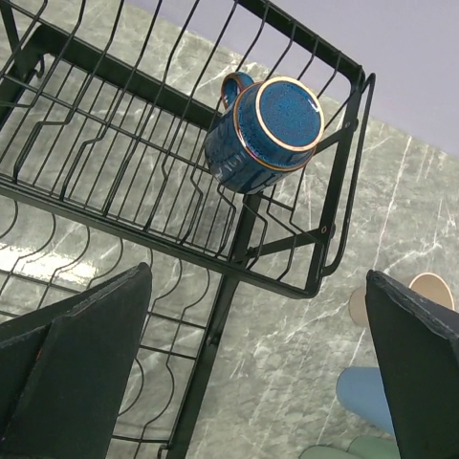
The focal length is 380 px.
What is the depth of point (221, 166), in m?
0.267
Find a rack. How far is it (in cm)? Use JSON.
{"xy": [83, 134], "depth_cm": 43.4}
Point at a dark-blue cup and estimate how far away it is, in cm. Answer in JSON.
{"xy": [266, 136], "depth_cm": 22.5}
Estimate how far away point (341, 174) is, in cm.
28.9
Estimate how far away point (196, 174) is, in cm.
49.2
